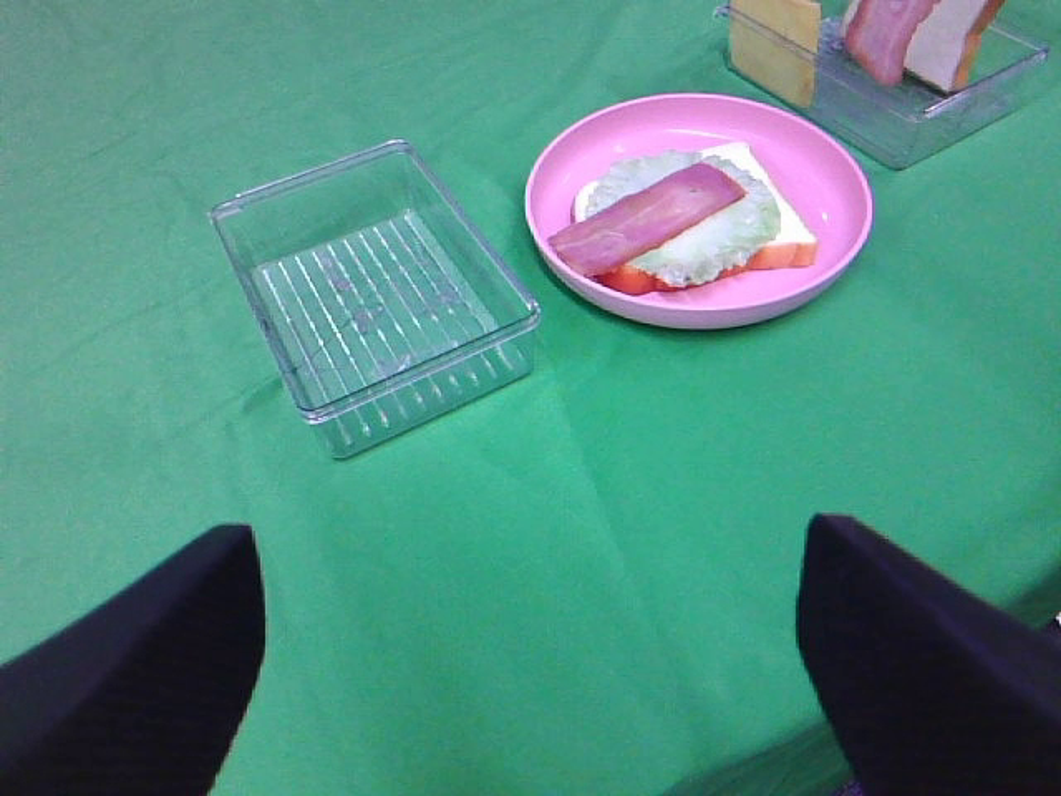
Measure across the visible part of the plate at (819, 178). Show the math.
Actual span ≈ 20.8 cm
Edges: (526, 210), (872, 210)
Span in the image = 872 - 526 = 346 px
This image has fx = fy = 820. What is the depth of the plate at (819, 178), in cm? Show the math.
Depth = focal length × actual span / span in the image = 820 × 20.8 / 346 = 49.3 cm
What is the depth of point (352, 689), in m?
0.36
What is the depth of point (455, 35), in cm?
72.0
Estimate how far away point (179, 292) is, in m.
0.53
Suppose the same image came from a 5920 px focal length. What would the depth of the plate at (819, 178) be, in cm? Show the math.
Depth = focal length × actual span / span in the image = 5920 × 20.8 / 346 = 355.9 cm
